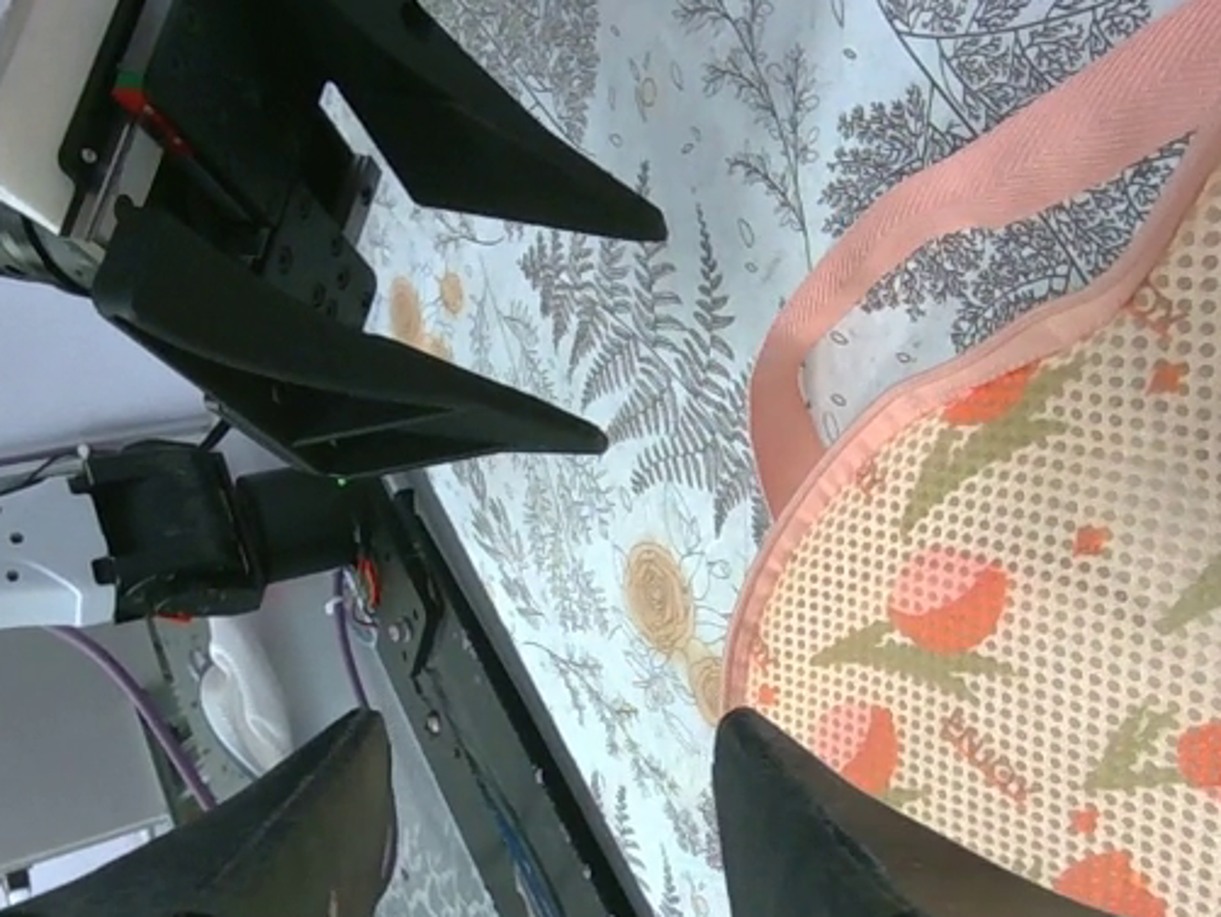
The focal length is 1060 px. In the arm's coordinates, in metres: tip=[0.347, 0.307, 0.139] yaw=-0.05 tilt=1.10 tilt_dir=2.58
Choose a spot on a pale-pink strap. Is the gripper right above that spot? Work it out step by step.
Pale-pink strap: pixel (1180, 83)
Spot straight below the gripper: (1020, 578)
Error right in the picture ≈ -0.007 m, ignoring height (the point only appears right of the landing spot because of the viewpoint)
Error up in the picture ≈ 0.084 m
Picture right, in the arm's axes = (cos(yaw), sin(yaw)) = (cos(-0.05), sin(-0.05)) = (0.999, -0.050)
Picture up, in the arm's axes = (-sin(yaw), cos(yaw)) = (0.050, 0.999)
Move = error right * picture right + error up * picture up = -0.007 * (0.999, -0.050) + 0.084 * (0.050, 0.999) = (-0.003, 0.084) m
Target = tip + move = (0.347, 0.307) + (-0.003, 0.084) = (0.344, 0.391) m
Distance to move = sqrt((-0.003)^2 + 0.084^2) = 0.084 m
Lined up (within 0.02 m)? 0.084 >= 0.02, so no
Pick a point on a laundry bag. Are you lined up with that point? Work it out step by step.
Laundry bag: pixel (1158, 614)
Spot straight below the gripper: (1020, 578)
Error right in the picture ≈ 0.026 m
Error up in the picture ≈ 0.002 m
Picture right, in the arm's axes = (cos(yaw), sin(yaw)) = (cos(-0.05), sin(-0.05)) = (0.999, -0.050)
Picture up, in the arm's axes = (-sin(yaw), cos(yaw)) = (0.050, 0.999)
Move = error right * picture right + error up * picture up = 0.026 * (0.999, -0.050) + 0.002 * (0.050, 0.999) = (0.026, 0.001) m
Target = tip + move = (0.347, 0.307) + (0.026, 0.001) = (0.373, 0.308) m
Distance to move = sqrt(0.026^2 + 0.001^2) = 0.026 m
Lined up (within 0.02 m)? 0.026 >= 0.02, so no
